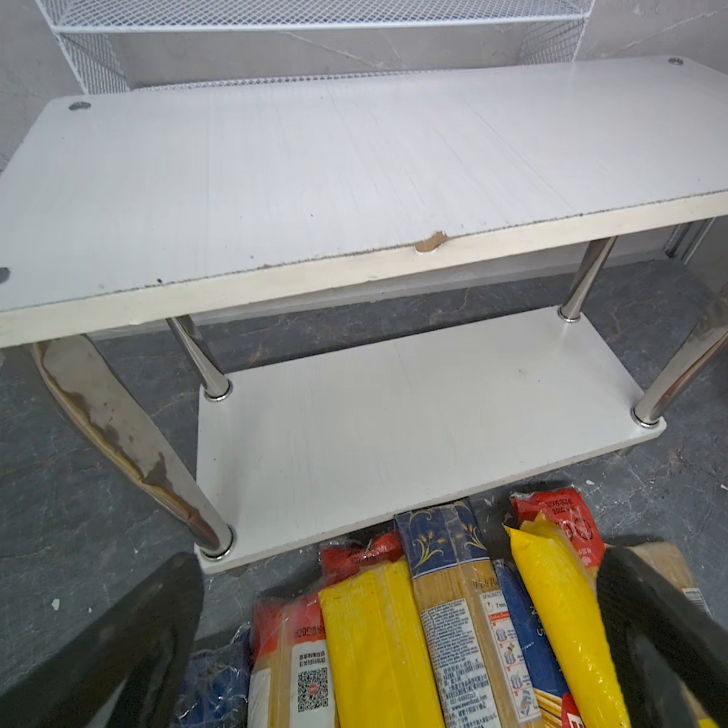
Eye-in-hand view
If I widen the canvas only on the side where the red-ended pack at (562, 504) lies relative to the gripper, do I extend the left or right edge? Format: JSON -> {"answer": "right"}
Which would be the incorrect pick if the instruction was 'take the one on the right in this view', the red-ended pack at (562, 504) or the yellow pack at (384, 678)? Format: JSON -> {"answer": "the yellow pack"}
